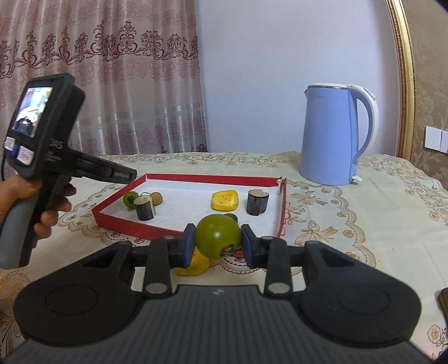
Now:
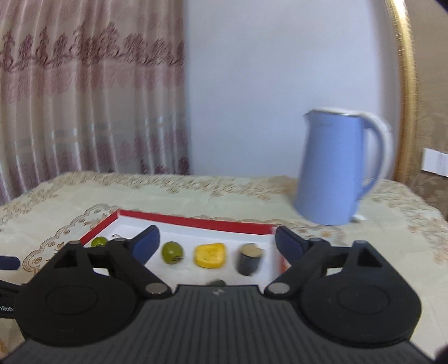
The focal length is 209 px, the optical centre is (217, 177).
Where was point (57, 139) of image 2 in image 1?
[82, 128]
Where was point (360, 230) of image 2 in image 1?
[358, 189]
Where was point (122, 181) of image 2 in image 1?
[147, 159]
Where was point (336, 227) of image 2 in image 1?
[336, 186]
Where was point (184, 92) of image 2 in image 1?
[200, 83]
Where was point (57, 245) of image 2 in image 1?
[90, 206]
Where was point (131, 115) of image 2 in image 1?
[151, 105]
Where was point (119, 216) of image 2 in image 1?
[147, 179]
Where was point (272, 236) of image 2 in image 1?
[277, 187]
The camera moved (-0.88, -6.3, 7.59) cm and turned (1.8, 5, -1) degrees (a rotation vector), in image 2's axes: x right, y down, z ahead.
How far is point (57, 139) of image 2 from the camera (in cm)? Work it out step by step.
In image 1: (82, 128)
Lens distortion: too large to triangulate
Depth: about 78.8 cm
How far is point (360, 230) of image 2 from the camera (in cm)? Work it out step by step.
In image 1: (358, 189)
Lens distortion: too large to triangulate
Depth: about 34.4 cm
